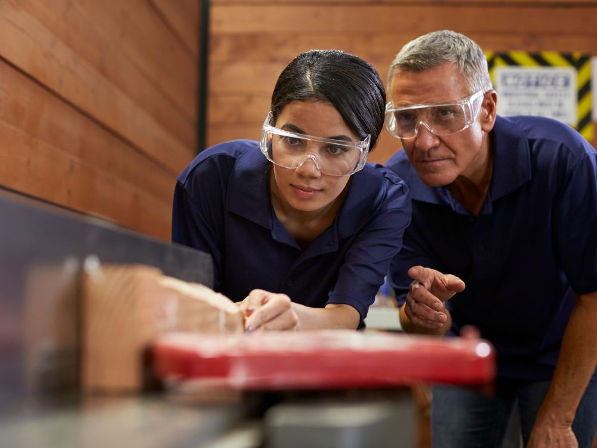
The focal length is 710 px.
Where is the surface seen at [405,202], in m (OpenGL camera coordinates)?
(0.29, 0.06, -1.89)

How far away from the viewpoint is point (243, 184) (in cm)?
175

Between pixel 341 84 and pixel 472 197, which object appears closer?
pixel 341 84

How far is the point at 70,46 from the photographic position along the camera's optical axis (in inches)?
107

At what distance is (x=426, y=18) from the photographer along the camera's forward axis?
4723mm

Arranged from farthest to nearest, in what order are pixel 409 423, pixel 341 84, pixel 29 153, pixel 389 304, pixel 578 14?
1. pixel 578 14
2. pixel 389 304
3. pixel 29 153
4. pixel 341 84
5. pixel 409 423

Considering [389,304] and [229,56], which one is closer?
[389,304]

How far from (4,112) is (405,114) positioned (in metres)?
1.24

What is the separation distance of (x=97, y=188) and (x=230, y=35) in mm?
2065

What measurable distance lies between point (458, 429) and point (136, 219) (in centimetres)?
211

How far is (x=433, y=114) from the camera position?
1.91 metres

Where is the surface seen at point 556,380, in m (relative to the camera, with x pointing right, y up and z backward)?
(0.69, -0.42, -1.88)

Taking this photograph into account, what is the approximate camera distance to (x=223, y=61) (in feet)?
15.6

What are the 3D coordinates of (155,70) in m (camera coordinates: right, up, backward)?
(-0.80, 0.86, -3.96)

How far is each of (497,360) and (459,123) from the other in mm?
783

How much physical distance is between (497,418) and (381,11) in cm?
326

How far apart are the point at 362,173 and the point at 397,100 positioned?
0.91ft

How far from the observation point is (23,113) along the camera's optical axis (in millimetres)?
2352

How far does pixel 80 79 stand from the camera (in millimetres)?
2828

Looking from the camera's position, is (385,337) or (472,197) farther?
(472,197)

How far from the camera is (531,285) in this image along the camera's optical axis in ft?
6.77

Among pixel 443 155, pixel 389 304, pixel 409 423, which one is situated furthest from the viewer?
pixel 389 304

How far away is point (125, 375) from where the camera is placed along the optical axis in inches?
23.4
